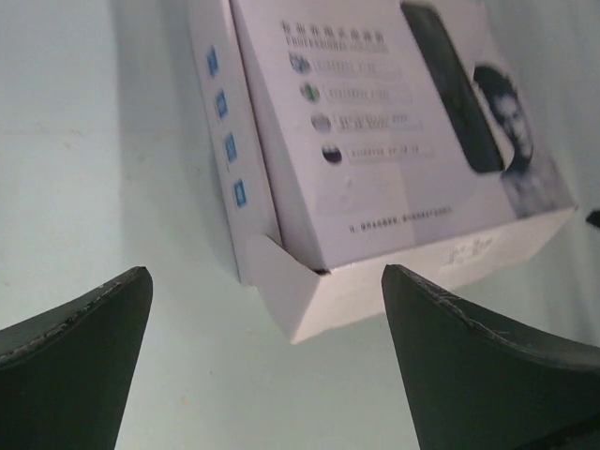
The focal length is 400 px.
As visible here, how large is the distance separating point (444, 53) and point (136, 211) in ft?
0.809

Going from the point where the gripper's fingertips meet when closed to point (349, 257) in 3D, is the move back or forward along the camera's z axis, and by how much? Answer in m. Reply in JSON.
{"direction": "forward", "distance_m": 0.051}

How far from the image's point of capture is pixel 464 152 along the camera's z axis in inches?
10.79

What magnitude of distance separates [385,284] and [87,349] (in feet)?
0.328

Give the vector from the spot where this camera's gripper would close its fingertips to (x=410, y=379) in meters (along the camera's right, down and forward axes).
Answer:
(0.046, 0.028, -0.024)

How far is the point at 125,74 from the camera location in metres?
0.250

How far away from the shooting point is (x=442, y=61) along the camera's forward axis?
29.9 centimetres

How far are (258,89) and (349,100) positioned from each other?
0.176ft

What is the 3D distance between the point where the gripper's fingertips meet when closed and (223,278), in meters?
0.123

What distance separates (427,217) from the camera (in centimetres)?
23.5

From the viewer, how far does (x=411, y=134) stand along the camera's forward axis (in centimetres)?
25.3

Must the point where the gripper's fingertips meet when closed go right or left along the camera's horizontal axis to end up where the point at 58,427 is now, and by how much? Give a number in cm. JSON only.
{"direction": "left", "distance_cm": 3.8}

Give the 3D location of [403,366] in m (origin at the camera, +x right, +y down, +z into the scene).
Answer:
(0.032, 0.044, 0.129)

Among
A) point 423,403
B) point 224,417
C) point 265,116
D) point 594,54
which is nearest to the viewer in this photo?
point 423,403

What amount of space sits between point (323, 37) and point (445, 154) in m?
0.106

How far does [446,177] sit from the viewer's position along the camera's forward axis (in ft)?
0.840

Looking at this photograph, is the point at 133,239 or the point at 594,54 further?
the point at 594,54

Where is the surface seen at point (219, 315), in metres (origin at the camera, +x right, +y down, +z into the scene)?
(-0.052, 0.059, 0.259)

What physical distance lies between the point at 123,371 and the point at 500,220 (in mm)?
239

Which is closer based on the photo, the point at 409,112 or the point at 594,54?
the point at 409,112

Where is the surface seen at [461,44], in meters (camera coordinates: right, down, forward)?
(0.125, -0.140, 0.321)

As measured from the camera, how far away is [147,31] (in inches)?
10.33

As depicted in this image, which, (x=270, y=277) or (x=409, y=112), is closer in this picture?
(x=270, y=277)

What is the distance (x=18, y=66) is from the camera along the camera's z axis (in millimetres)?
218

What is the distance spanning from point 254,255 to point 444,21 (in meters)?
0.241

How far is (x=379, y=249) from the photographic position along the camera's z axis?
21.0cm

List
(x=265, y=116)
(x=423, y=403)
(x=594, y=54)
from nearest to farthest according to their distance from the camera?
(x=423, y=403) → (x=265, y=116) → (x=594, y=54)
